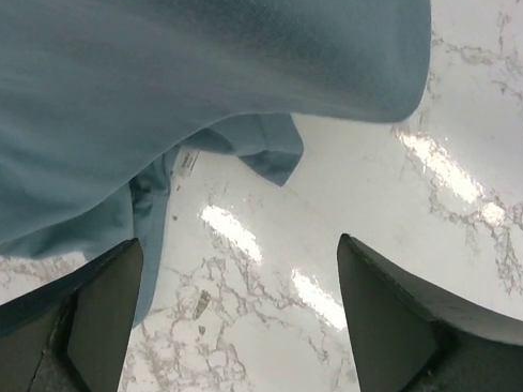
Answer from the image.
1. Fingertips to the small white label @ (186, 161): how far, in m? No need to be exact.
0.16 m.
